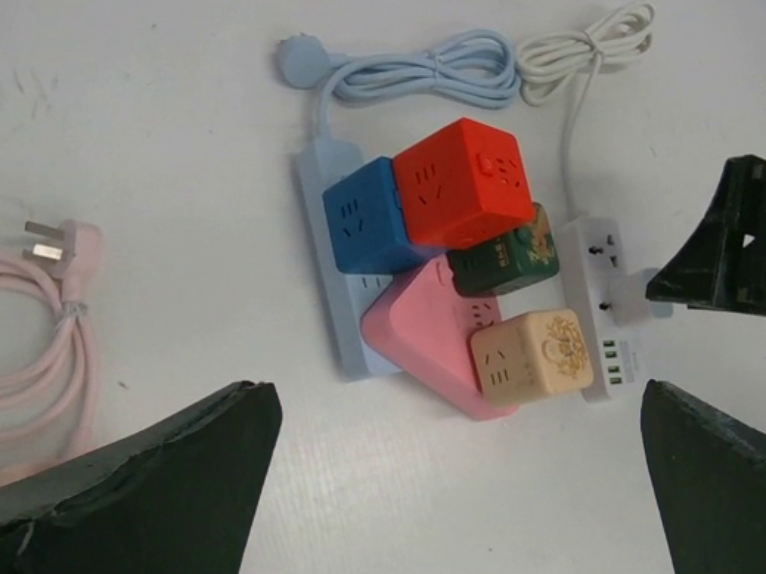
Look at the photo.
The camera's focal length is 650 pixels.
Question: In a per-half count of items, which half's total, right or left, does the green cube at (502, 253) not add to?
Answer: left

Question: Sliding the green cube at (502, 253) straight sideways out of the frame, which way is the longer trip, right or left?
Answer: left

